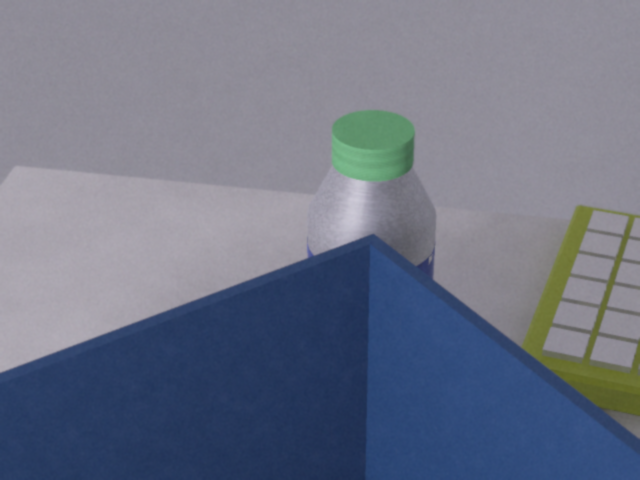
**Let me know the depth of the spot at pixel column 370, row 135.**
0.513 m, roughly.

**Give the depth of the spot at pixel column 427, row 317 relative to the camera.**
Roughly 0.432 m from the viewpoint.

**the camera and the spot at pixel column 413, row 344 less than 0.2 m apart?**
no

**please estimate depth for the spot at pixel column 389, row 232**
I'd say 0.515 m.

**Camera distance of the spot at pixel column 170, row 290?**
Estimated at 0.635 m.

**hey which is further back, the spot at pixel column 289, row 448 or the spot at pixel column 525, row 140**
The spot at pixel column 525, row 140 is the farther one.

